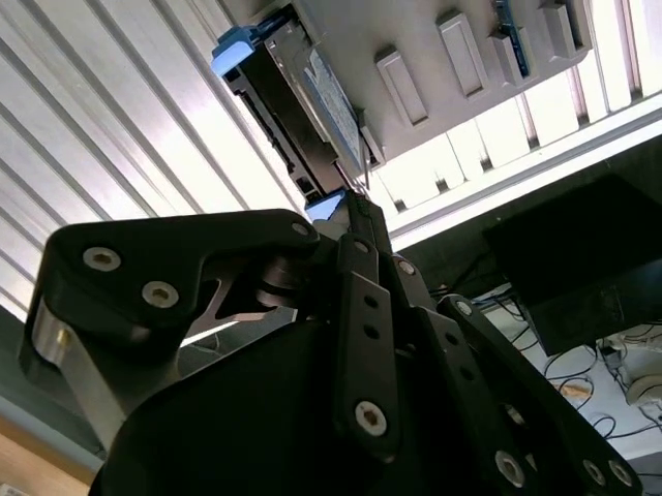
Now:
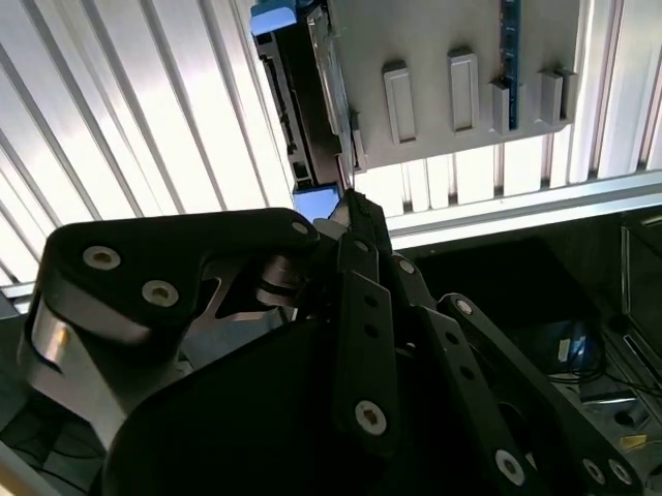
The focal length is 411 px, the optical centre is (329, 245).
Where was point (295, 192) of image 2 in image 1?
[307, 206]
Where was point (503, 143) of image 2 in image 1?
[522, 92]
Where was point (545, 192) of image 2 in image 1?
[586, 129]
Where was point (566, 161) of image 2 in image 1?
[601, 89]
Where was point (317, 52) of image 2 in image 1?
[285, 70]
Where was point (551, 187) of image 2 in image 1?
[592, 121]
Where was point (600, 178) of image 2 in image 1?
[647, 95]
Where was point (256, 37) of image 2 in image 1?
[224, 76]
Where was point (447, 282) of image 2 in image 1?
[521, 247]
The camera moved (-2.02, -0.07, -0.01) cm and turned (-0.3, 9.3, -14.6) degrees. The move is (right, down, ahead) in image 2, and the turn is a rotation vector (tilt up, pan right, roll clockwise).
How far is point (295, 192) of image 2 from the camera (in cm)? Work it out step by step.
Same point in image 1: (307, 206)
Lens distortion: small
Corrected for the turn = (307, 206) rotated by (0.3, -9.3, 14.6) degrees = (251, 190)
Parallax in x = 251 - 295 = -44 px
Pixels from centre = 251 - 329 = -78 px
Depth = (focal length · move right - pixels from centre · move ahead) / parallax = (411 · (-2.02) - (-78) · (-0.01)) / (-44) = (-830.22 - 0.78) / (-44) = -831 / (-44) = 18.9 cm
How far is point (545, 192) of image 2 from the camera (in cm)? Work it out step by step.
Same point in image 1: (586, 129)
Lens distortion: small
Corrected for the turn = (586, 129) rotated by (0.3, -9.3, 14.6) degrees = (521, 191)
Parallax in x = 521 - 545 = -24 px
Pixels from centre = 521 - 329 = 192 px
Depth = (focal length · move right - pixels from centre · move ahead) / parallax = (411 · (-2.02) - 192 · (-0.01)) / (-24) = (-830.22 - (-1.92)) / (-24) = -828.3 / (-24) = 34.5 cm
